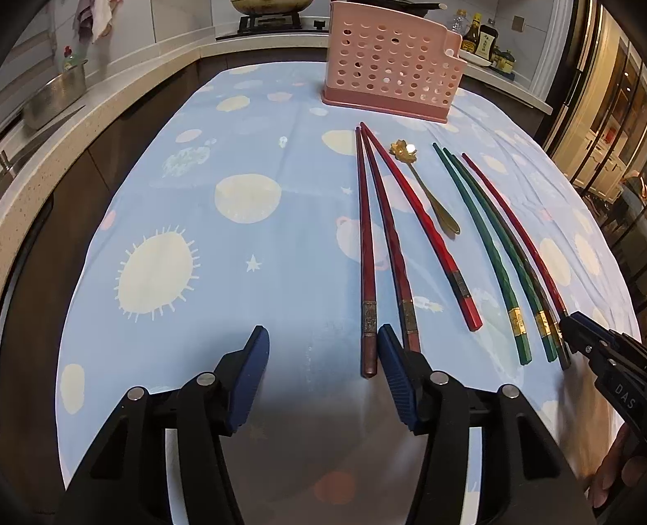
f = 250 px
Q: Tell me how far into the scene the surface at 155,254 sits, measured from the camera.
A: About 143 millimetres
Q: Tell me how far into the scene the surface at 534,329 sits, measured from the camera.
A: About 131 millimetres
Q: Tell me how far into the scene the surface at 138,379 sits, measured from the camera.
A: About 99 millimetres
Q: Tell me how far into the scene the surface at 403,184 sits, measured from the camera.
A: About 192 millimetres
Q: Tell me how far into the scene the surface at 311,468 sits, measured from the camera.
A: About 88 millimetres
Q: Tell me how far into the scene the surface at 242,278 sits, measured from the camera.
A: About 139 millimetres
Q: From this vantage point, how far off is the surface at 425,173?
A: About 211 millimetres
